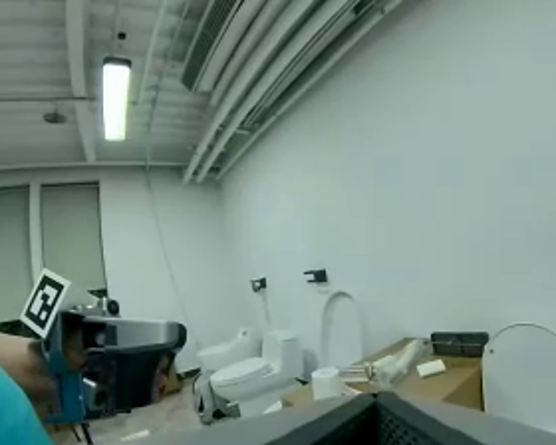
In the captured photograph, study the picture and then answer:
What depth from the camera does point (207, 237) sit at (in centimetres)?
421.2

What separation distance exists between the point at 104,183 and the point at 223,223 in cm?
167.0

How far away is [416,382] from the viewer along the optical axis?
0.963 meters

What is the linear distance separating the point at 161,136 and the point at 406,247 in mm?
3349

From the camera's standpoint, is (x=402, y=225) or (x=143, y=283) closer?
(x=402, y=225)

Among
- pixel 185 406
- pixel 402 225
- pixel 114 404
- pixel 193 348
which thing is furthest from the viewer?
pixel 193 348

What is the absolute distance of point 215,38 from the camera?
1925 millimetres

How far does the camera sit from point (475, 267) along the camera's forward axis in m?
1.131

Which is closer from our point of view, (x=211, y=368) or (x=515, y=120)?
(x=515, y=120)

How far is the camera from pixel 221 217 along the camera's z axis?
14.320 ft

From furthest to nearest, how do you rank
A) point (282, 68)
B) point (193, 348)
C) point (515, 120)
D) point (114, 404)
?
1. point (193, 348)
2. point (282, 68)
3. point (515, 120)
4. point (114, 404)

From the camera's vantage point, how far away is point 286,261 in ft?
9.127

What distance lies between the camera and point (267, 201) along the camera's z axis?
3098 millimetres

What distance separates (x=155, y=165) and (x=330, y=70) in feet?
9.909

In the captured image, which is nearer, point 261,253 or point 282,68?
point 282,68

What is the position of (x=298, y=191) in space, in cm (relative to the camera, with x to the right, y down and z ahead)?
(16.8, -25.8, 252.7)

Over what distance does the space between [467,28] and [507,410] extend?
1.725 meters

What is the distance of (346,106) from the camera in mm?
1954

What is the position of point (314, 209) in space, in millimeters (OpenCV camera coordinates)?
(278, -102, 2323)

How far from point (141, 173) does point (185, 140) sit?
0.818 meters

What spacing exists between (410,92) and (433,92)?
0.532 feet

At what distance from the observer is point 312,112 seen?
7.624 feet

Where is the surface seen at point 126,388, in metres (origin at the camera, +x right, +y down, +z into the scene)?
(-0.175, 0.172, 0.304)
